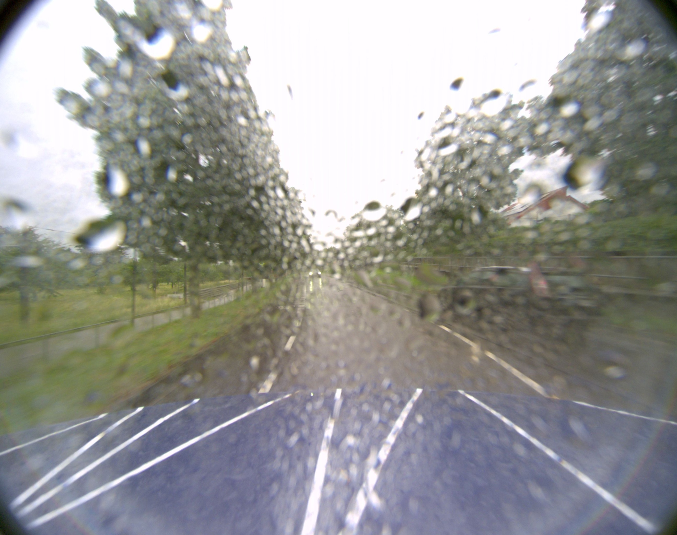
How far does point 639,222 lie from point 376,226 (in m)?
42.1

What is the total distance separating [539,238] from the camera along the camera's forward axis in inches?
448

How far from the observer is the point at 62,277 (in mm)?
25040

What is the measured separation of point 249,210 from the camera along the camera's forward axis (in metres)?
7.75

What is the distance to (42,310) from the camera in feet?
65.9

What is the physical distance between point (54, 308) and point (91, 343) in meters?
16.5

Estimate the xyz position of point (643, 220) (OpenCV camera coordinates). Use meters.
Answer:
(10.67, -1.75, 8.34)

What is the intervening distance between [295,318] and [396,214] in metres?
48.3

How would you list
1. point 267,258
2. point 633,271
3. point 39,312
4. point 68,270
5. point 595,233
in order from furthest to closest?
point 68,270 → point 39,312 → point 267,258 → point 595,233 → point 633,271

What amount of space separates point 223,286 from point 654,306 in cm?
7448

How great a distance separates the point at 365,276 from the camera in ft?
94.6

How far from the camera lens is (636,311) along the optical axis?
376 centimetres

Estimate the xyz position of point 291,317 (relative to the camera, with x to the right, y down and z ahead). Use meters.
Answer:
(-1.73, 1.68, 8.44)

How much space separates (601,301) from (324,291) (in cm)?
1379

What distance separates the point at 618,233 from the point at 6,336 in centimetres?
2476

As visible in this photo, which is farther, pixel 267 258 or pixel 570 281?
pixel 267 258

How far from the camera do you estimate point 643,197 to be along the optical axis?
857cm

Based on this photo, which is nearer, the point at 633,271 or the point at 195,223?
the point at 195,223

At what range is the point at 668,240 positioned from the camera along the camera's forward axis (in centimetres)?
700

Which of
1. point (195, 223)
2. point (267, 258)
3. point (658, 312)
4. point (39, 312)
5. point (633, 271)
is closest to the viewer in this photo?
point (658, 312)

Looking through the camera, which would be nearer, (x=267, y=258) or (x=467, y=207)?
(x=267, y=258)

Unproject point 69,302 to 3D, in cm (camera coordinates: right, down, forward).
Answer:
(-2627, 312, 2307)

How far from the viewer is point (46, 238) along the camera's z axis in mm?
24219
